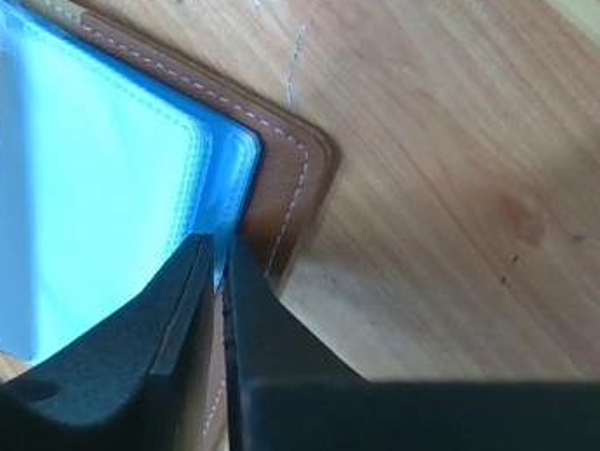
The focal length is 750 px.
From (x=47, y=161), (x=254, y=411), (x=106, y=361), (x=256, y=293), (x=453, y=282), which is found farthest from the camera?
(x=47, y=161)

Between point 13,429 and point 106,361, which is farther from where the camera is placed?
point 106,361

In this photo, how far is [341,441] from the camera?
3.3 centimetres

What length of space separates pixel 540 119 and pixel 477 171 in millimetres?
14

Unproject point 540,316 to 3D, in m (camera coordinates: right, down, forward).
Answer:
(0.040, 0.015, 0.131)

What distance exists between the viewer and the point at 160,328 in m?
0.094

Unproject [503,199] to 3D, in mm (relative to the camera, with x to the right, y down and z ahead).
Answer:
(33, -5, 125)

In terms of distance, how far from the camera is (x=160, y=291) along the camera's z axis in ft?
0.354

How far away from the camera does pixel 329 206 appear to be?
141mm

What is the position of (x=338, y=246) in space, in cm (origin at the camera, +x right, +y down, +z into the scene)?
(0.7, 0.4, 14.4)

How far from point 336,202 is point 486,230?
0.027 meters

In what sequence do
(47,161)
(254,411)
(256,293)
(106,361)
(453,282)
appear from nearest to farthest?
(254,411) → (106,361) → (256,293) → (453,282) → (47,161)

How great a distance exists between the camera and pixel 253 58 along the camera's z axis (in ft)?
0.442

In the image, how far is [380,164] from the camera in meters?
0.132

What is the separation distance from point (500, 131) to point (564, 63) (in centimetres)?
1.5

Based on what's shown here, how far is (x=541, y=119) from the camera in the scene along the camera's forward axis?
0.381ft

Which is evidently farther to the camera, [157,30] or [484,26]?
[157,30]

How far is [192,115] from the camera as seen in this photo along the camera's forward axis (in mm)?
137

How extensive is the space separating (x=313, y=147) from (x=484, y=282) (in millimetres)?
38

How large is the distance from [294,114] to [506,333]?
0.054 m

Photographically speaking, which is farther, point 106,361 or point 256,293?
point 256,293

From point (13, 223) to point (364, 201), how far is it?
0.283ft

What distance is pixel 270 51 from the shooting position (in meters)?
0.132
